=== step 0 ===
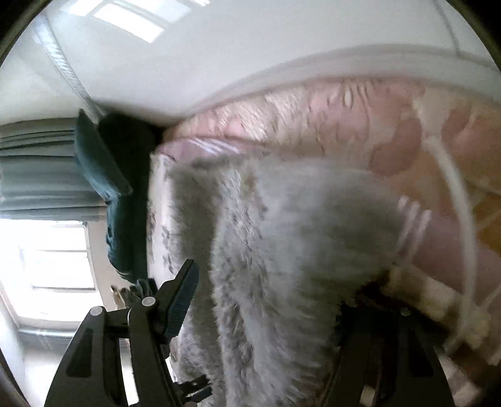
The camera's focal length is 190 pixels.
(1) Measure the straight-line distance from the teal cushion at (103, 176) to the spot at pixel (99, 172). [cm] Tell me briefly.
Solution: Estimated: 2.7 cm.
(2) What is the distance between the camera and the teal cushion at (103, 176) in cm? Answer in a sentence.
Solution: I'd estimate 63.1 cm.
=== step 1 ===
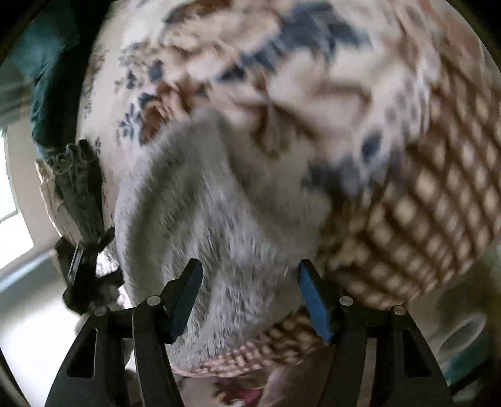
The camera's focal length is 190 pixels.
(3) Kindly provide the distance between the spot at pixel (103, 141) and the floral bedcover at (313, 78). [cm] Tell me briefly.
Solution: About 45.3 cm apart.
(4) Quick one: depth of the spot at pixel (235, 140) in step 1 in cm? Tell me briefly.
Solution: Approximately 18.1 cm.
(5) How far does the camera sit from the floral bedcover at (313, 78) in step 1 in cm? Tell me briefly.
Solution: Somewhere near 13.4 cm.
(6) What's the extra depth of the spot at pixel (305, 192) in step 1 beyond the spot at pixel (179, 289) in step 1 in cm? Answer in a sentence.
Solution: That's about 8.3 cm.
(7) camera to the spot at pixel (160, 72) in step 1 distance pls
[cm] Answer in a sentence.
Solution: It's 20.9 cm away.
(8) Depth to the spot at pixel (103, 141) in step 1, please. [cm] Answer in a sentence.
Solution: It's 34.1 cm away.
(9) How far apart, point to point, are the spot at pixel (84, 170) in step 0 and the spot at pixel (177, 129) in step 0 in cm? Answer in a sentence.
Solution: The distance is about 52.7 cm.
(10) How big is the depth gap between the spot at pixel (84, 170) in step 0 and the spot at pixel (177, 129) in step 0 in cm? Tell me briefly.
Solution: Looks like 9.2 cm.
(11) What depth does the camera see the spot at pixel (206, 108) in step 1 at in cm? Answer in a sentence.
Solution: It's 18.7 cm away.
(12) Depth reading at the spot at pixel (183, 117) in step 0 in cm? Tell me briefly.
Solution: 47.0 cm.
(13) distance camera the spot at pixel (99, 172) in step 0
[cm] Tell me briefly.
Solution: 61.6 cm.
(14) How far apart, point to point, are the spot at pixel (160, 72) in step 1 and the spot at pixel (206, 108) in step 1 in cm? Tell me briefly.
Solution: Somewhere around 12.6 cm.
